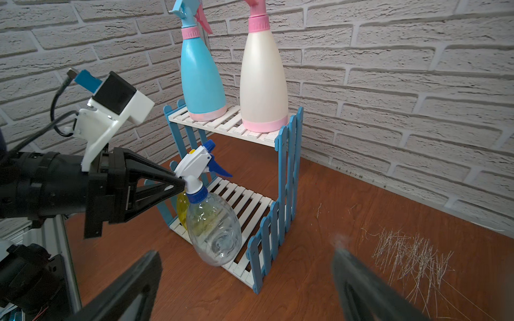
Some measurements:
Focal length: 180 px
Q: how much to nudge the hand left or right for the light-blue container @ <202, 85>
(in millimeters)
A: It's 90 millimeters left.
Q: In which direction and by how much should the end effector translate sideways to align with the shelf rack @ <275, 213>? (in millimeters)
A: From here, 53 millimeters right.
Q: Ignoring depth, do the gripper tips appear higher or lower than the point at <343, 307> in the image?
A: The gripper tips are higher in the image.
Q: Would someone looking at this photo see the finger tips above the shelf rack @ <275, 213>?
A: No.
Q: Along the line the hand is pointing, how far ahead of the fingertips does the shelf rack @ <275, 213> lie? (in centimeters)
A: The shelf rack @ <275, 213> is 21.2 centimeters ahead.
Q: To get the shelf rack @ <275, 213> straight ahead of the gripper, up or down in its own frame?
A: It's down in the gripper's frame.
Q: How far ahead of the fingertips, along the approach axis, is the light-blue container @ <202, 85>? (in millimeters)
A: Close to 302 millimeters.
